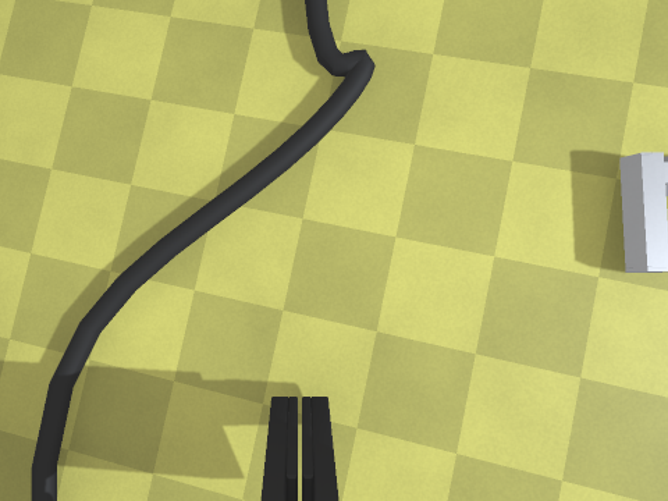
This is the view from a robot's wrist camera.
(1) What's the depth of the surface at (x=238, y=155) in this frame?
Solution: It's 12.3 cm away.
(2) Looking at this photo, what's the depth of the surface at (x=32, y=89)?
Solution: I'd say 12.7 cm.
(3) What's the distance to the surface at (x=436, y=411) from the camera position?
Solution: About 11.5 cm.
